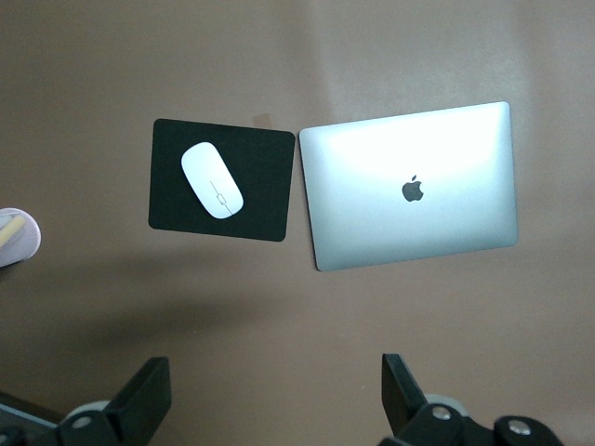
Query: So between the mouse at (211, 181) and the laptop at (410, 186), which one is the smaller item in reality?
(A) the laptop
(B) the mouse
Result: (B) the mouse
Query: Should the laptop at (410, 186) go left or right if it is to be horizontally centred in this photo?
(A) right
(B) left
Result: (B) left
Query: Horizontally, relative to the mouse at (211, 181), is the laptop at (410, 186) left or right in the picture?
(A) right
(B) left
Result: (A) right
